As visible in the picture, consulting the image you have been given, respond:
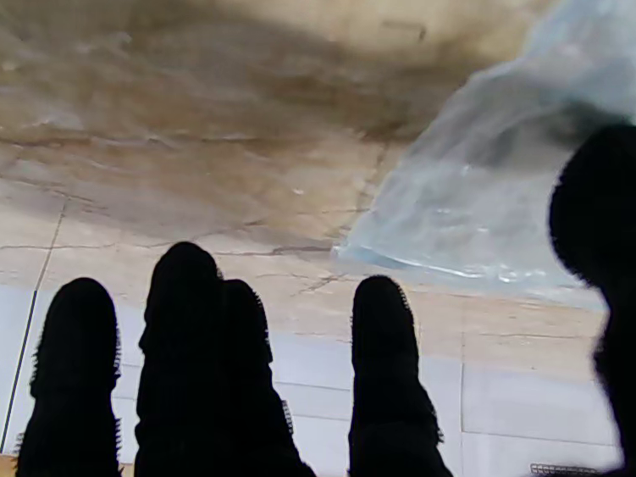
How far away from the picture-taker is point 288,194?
13.1 cm

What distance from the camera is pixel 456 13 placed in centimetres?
7.0

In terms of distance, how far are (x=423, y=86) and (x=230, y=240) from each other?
0.348ft

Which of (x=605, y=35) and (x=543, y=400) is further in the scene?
(x=543, y=400)

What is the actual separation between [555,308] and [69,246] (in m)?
0.23

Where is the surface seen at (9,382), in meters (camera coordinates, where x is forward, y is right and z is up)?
(0.332, -0.241, -0.112)

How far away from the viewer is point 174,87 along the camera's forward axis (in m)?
0.09

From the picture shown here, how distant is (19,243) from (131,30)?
0.592 ft

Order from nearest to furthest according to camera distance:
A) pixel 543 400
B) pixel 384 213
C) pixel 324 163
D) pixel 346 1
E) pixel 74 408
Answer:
pixel 346 1, pixel 74 408, pixel 324 163, pixel 384 213, pixel 543 400

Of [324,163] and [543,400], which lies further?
[543,400]

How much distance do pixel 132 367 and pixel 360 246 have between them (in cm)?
28.2

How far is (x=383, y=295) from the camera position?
135 mm

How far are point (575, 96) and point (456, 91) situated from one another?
0.77 inches

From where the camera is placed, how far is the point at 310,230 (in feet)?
0.52

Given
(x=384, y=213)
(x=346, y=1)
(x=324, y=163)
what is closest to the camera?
(x=346, y=1)

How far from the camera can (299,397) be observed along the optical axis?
410mm

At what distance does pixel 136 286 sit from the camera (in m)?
0.28

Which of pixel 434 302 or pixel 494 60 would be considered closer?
pixel 494 60

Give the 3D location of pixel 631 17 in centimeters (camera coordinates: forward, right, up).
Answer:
(6.9, 4.2, 3.0)

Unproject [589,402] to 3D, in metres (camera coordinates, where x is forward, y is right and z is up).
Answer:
(0.519, 0.287, -0.176)

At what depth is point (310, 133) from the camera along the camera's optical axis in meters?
0.10

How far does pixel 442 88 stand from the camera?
8.5 cm

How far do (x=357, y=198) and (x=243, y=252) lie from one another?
7.4 centimetres
